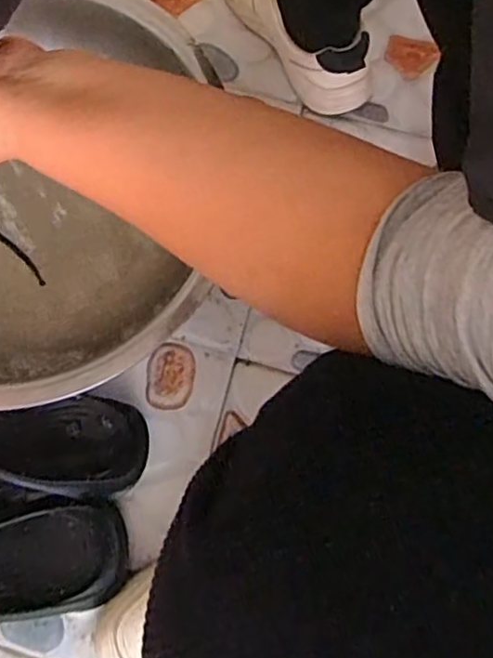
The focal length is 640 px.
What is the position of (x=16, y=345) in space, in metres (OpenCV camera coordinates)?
(-0.212, 0.013, 0.582)

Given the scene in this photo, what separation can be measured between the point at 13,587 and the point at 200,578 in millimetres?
347

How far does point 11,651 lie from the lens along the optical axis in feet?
1.94

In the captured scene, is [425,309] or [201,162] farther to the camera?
[201,162]

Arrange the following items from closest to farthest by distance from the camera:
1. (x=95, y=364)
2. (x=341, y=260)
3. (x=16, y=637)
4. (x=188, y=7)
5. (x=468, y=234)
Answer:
(x=468, y=234) → (x=341, y=260) → (x=95, y=364) → (x=16, y=637) → (x=188, y=7)

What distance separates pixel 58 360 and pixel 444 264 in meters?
0.43

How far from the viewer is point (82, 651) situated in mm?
598

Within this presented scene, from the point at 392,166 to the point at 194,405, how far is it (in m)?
0.42

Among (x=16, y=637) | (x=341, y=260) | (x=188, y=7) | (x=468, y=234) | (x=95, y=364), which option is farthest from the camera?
(x=188, y=7)

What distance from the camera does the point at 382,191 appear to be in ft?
0.85

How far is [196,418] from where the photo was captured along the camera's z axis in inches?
25.37

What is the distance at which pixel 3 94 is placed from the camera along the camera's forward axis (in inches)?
11.40

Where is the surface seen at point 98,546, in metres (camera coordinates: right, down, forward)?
(-0.128, 0.182, 0.578)

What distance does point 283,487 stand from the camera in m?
0.32

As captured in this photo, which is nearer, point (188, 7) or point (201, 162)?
point (201, 162)

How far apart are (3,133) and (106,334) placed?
31.2cm

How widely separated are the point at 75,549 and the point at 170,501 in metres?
0.09

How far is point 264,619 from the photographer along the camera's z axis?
0.921 ft

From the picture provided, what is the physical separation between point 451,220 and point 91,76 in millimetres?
181

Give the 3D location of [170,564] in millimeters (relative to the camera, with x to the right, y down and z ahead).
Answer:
(-32, 93, 275)

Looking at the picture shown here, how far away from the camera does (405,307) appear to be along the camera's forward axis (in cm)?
22.7

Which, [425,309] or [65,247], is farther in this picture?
[65,247]

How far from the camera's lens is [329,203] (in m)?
0.26
